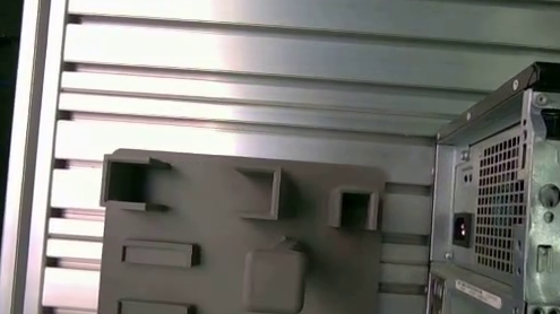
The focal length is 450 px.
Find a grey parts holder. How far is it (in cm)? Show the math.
Pixel: (197, 276)
Endpoints: (101, 280), (377, 298)
Apparent size = √((377 − 101)² + (298 − 280)²) = 277 px
Actual size ≈ 21.8 cm
Distance from the camera = focal length × actual size ÷ apparent size = 450 × 21.8 ÷ 277 = 35.4 cm
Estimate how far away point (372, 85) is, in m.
0.362
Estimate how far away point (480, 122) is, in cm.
26.5
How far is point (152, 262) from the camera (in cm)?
34.3
